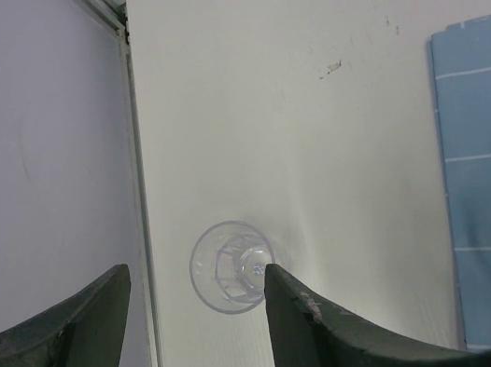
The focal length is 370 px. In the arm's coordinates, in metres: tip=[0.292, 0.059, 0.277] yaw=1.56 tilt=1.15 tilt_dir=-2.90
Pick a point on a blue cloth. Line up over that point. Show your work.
Blue cloth: pixel (461, 48)
Spot straight below the gripper: (324, 286)
Offset right in the picture ~ 0.146 m
Offset up in the picture ~ 0.220 m
Picture right, in the arm's axes = (cos(yaw), sin(yaw)) = (cos(1.56), sin(1.56)) = (0.011, 1.000)
Picture up, in the arm's axes = (-sin(yaw), cos(yaw)) = (-1.000, 0.011)
Move = offset right * picture right + offset up * picture up = 0.146 * (0.011, 1.000) + 0.220 * (-1.000, 0.011) = (-0.218, 0.148) m
New position = tip + move = (0.292, 0.059) + (-0.218, 0.148) = (0.074, 0.207) m
Length of the move = sqrt((-0.218)**2 + 0.148**2) = 0.263 m
Already lined up (within 0.02 m)? 0.263 >= 0.02, so no
